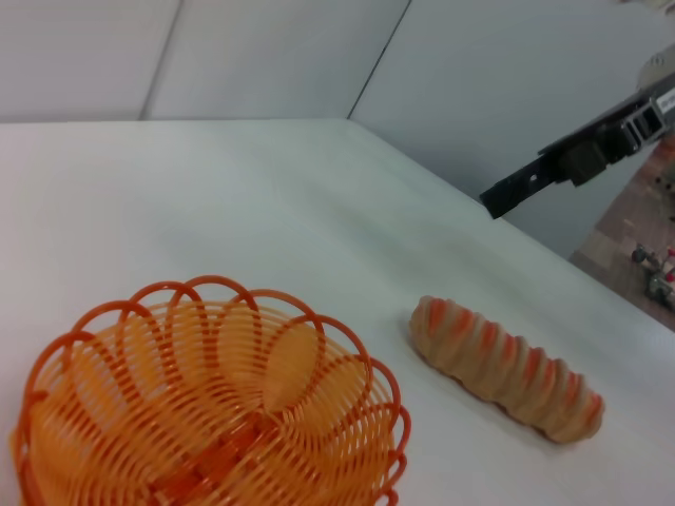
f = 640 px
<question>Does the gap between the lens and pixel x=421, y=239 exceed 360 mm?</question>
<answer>yes</answer>
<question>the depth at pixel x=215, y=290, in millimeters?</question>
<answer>around 383 mm</answer>
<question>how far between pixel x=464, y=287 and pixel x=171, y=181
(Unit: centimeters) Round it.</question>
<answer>around 27 cm</answer>
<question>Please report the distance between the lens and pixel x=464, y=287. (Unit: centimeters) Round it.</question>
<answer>around 57 cm</answer>
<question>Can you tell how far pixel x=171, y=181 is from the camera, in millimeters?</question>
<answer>around 478 mm</answer>
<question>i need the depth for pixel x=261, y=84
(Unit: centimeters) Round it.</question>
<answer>around 66 cm</answer>
